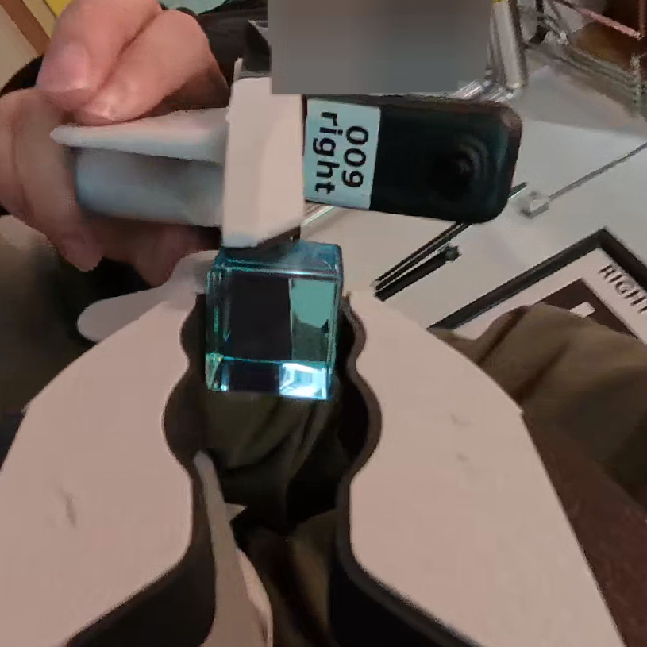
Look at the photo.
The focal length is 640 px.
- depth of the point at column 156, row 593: 6.5 centimetres
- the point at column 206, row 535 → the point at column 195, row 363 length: 4.4 centimetres
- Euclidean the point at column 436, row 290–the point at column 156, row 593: 365.5 centimetres
